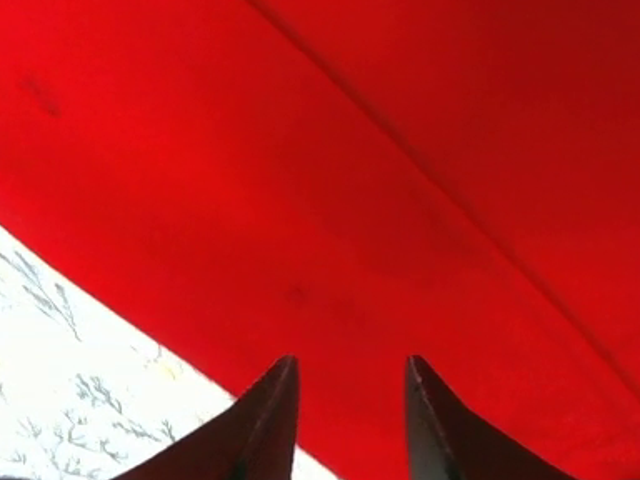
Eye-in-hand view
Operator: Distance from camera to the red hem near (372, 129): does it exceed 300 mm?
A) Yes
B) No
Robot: B) No
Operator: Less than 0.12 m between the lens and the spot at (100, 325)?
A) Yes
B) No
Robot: B) No
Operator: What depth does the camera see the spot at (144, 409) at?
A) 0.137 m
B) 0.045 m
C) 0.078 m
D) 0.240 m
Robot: D) 0.240 m
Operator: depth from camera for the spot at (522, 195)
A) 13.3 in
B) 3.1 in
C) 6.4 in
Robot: C) 6.4 in
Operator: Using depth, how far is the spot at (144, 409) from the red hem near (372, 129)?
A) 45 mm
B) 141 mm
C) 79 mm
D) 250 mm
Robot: B) 141 mm
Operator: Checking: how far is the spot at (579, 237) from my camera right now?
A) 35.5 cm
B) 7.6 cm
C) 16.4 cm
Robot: C) 16.4 cm
